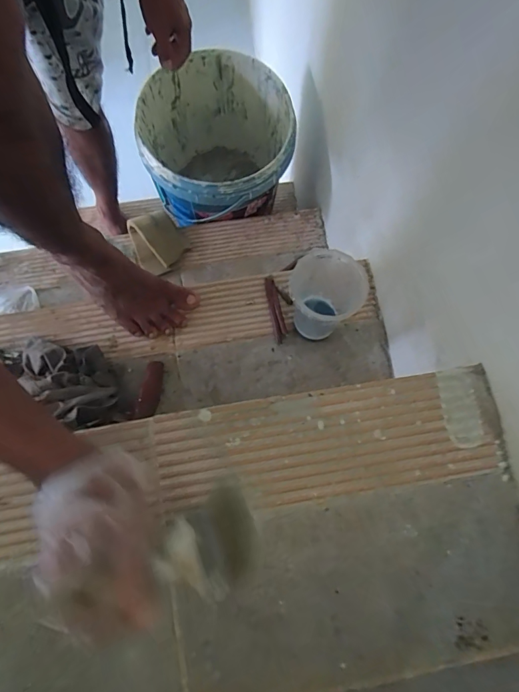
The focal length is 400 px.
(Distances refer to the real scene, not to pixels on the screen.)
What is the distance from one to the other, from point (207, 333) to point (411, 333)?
294mm

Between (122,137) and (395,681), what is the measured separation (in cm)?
98.4

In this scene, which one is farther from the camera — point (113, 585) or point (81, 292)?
point (81, 292)

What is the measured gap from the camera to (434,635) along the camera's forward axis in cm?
34.2

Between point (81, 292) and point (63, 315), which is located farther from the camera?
point (81, 292)

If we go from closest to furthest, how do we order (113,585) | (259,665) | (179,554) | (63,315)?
(113,585) → (179,554) → (259,665) → (63,315)

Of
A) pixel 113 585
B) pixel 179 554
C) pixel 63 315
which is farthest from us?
pixel 63 315

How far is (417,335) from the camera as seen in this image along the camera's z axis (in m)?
0.520

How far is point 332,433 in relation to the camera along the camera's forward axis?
377 millimetres

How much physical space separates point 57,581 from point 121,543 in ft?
0.127

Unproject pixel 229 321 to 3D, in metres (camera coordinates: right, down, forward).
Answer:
(-0.046, -0.038, 0.626)

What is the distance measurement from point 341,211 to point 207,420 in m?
0.536

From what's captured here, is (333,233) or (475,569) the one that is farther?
(333,233)

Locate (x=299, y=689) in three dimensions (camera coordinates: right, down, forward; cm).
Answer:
(3.3, 28.1, 32.9)

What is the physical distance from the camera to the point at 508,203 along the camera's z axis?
12.61 inches

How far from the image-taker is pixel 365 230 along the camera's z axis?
2.105 feet

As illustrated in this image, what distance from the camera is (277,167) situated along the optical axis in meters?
0.782

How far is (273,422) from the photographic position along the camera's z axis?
14.91 inches

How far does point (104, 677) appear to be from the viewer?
0.330 metres

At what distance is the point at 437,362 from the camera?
0.481m

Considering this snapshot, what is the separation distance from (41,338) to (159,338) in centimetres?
17.0

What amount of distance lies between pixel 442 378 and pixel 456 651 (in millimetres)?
231

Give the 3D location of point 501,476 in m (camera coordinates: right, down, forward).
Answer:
(0.221, 0.119, 0.369)
